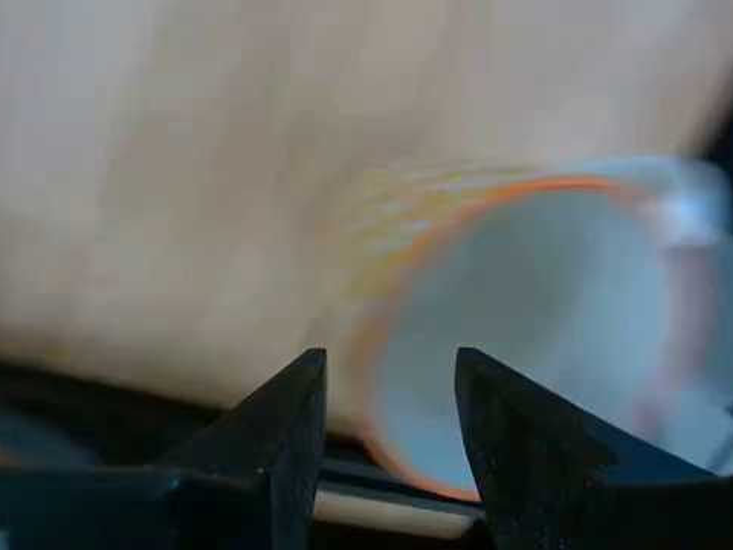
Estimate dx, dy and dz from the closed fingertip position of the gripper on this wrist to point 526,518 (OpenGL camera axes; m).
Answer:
(0.019, -0.016, 0.035)

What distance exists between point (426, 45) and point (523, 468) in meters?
0.156

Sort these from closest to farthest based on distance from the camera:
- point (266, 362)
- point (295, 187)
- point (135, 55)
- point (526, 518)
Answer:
point (526, 518) < point (135, 55) < point (295, 187) < point (266, 362)

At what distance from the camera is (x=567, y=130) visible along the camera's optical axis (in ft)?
0.691

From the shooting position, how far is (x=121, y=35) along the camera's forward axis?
154 millimetres

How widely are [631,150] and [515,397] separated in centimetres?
18.6

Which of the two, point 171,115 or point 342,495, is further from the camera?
point 342,495

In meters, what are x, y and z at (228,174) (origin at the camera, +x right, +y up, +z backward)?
(-0.051, 0.037, -0.178)

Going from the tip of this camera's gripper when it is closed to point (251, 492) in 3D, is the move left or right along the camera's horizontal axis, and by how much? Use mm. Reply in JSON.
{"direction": "left", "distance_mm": 17}

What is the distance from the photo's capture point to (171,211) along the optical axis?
0.177 meters

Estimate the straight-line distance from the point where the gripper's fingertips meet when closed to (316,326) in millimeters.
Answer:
104

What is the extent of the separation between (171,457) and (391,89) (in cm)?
15.8

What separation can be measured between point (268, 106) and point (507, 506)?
147 mm

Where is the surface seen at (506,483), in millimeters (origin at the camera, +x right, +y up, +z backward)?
(23, -34, -80)

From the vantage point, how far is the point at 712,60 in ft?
0.717

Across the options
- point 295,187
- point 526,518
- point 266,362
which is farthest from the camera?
point 266,362

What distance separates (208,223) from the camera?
0.182 metres

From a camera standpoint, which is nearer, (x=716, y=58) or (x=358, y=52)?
(x=358, y=52)

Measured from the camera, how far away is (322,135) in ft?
0.601

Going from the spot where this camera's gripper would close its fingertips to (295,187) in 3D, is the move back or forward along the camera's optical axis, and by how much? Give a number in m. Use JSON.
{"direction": "forward", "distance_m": 0.077}

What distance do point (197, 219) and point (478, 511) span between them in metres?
0.196

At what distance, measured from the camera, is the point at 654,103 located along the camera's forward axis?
0.715 feet

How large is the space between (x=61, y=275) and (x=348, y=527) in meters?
0.168

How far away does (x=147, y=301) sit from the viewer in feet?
0.609

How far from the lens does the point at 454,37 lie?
0.184 m

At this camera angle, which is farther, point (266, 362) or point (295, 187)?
point (266, 362)

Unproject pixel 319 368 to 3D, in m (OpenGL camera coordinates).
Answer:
(-0.009, -0.018, -0.092)
